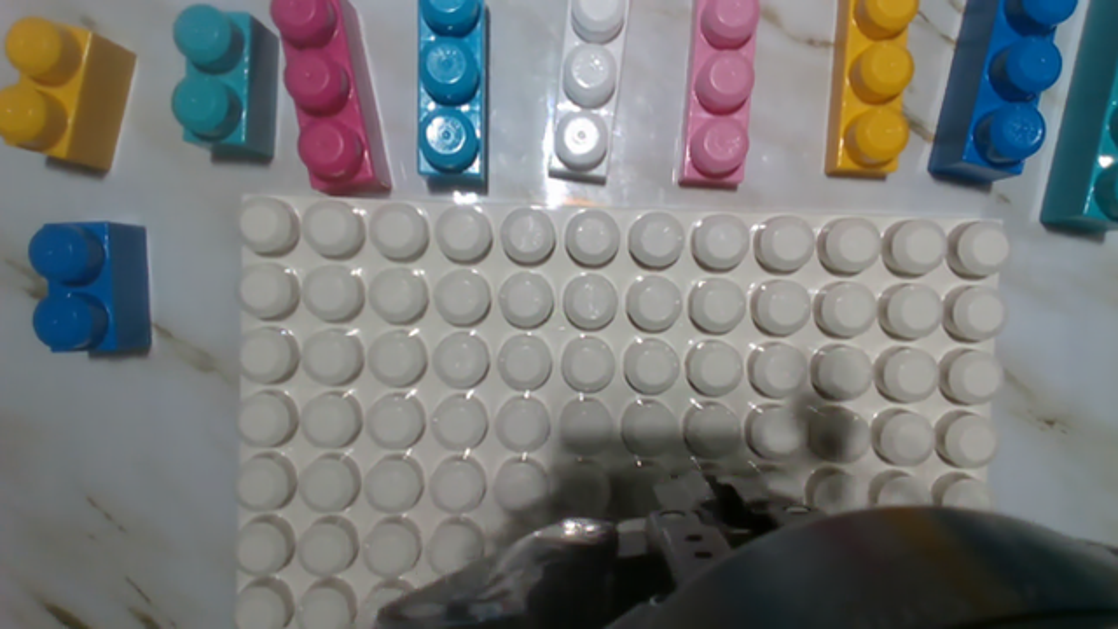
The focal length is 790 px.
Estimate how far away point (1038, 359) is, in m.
0.429
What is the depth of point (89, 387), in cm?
42.0
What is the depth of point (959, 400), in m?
0.394
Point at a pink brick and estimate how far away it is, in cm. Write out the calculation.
Position in the image: (724, 37)
Opposite edges: (688, 89), (749, 95)
Size in pixels = √((749 − 688)² + (95 − 89)²) = 61 px
Physical size ≈ 3.0 cm
Depth = focal length × physical size / size in pixels = 790 × 3.0 / 61 = 38.9 cm
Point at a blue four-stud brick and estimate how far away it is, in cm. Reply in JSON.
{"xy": [222, 102], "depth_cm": 36.3}
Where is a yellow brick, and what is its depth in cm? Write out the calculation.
Position in the image: (867, 137)
Opposite edges: (832, 84), (901, 89)
Size in pixels = √((901 − 832)² + (89 − 84)²) = 69 px
Physical size ≈ 3.6 cm
Depth = focal length × physical size / size in pixels = 790 × 3.6 / 69 = 41.2 cm
